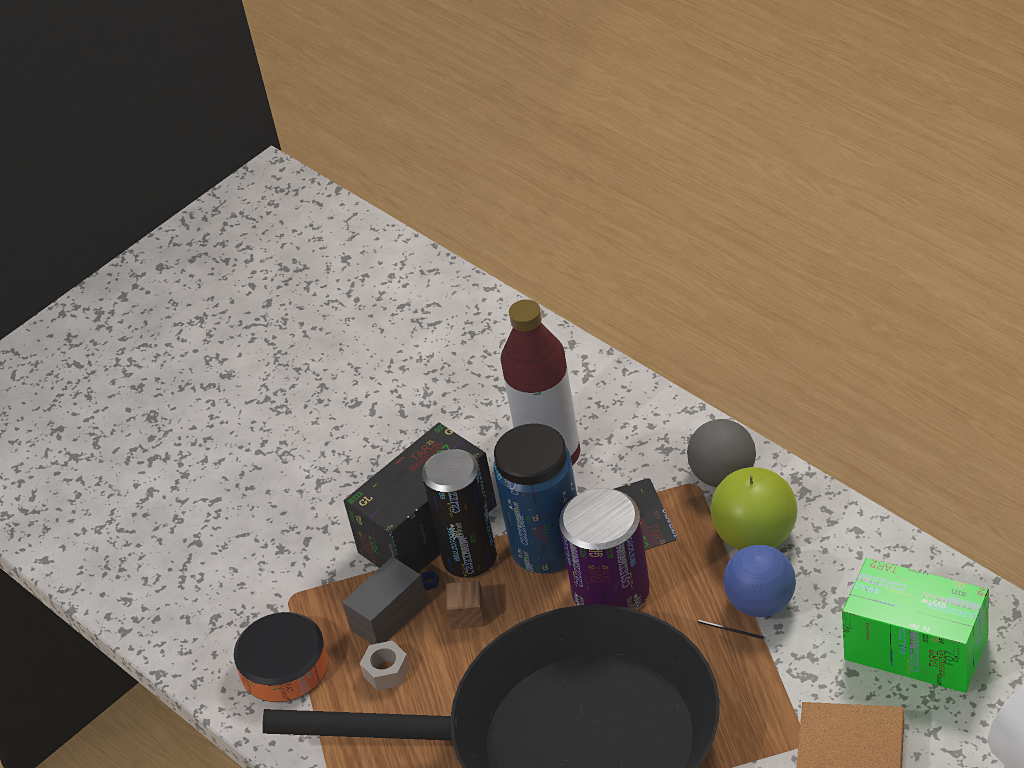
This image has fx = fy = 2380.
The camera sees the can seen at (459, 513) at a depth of 2.2 m.
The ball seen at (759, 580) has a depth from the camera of 2.2 m.
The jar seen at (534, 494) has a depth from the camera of 2.2 m.
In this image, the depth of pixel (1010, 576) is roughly 3.0 m.
